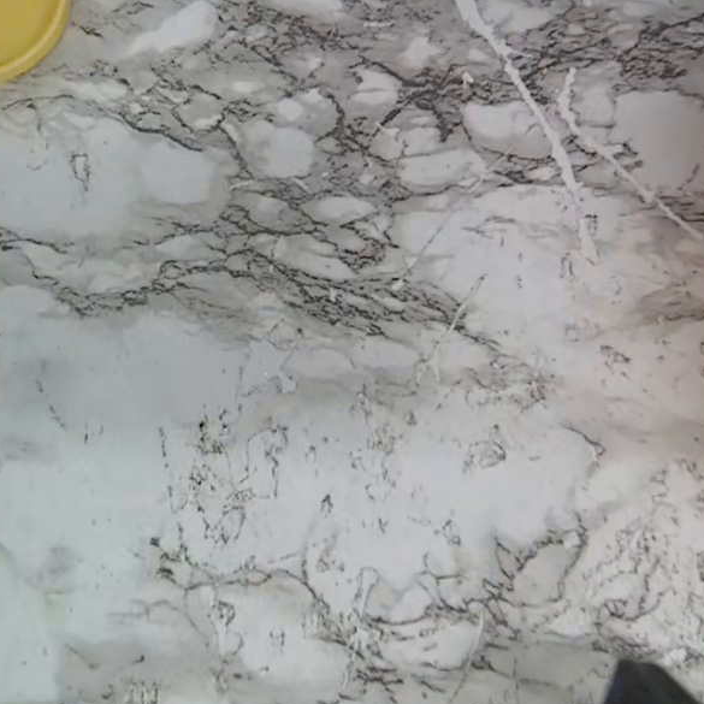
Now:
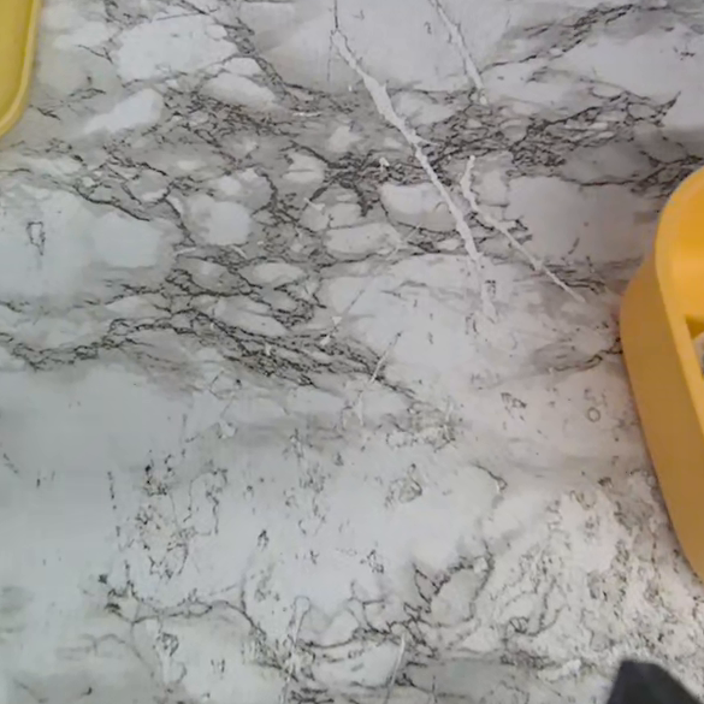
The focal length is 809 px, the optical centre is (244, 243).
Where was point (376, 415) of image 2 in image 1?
[454, 370]
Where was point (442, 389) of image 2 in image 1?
[531, 340]
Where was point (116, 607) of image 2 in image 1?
[168, 572]
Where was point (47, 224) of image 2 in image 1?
[92, 156]
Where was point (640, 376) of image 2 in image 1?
out of view
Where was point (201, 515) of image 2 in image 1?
[259, 476]
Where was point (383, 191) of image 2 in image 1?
[466, 113]
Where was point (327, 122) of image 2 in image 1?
[403, 32]
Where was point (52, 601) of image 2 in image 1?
[102, 563]
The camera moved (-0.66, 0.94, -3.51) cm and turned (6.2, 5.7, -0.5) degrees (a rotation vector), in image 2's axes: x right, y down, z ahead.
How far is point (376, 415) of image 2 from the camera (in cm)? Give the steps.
Match in image 1: (454, 370)
Lens distortion: small, but non-square pixels can throw off triangulation
Depth ≈ 32.0 cm
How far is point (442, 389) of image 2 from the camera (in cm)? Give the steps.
Match in image 1: (531, 340)
Lens distortion: small, but non-square pixels can throw off triangulation
Depth ≈ 32.4 cm
